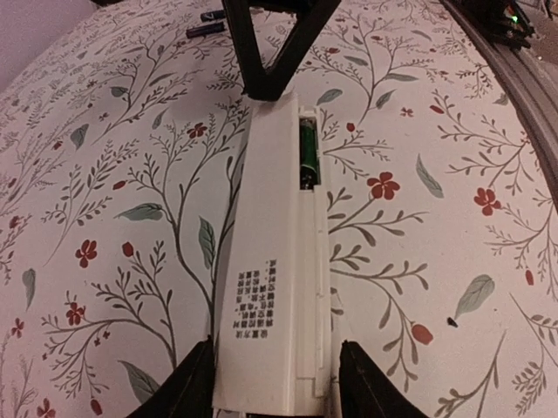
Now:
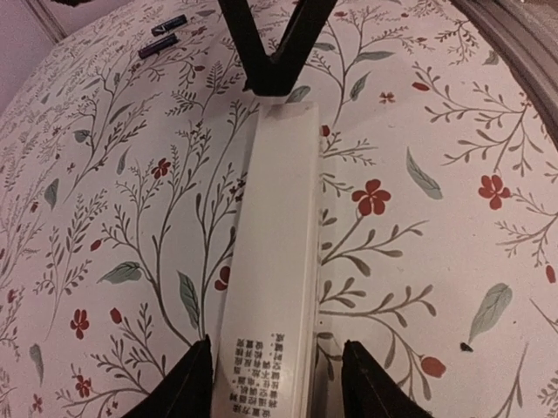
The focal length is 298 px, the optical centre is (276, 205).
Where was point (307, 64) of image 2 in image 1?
[340, 72]
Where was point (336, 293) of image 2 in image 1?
[344, 255]
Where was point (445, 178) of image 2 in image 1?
[447, 183]
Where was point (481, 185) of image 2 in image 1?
[477, 195]
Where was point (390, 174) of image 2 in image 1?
[401, 171]
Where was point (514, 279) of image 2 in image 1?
[497, 274]
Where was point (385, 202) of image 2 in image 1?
[395, 191]
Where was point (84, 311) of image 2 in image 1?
[93, 242]
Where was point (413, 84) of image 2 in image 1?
[431, 106]
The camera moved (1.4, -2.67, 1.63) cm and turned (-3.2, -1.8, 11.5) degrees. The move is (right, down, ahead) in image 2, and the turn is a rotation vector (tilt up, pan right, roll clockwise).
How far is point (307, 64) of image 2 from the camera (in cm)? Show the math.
In image 1: (340, 72)
Lens distortion: too large to triangulate
Estimated depth: about 19.1 cm
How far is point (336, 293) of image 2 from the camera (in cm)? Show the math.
In image 1: (344, 255)
Lens distortion: small
Without the rotation = (344, 255) rotated by (3.2, 1.8, -11.5) degrees = (360, 223)
Parallax in y = 223 - 293 = -70 px
Pixels from centre = 223 - 205 = 18 px
Depth = (focal length * move down - pixels from centre * move ahead) / parallax = (298 * (-2.67) - 18 * 1.63) / (-70) = (-795.66 - 29.34) / (-70) = -825 / (-70) = 11.8 cm
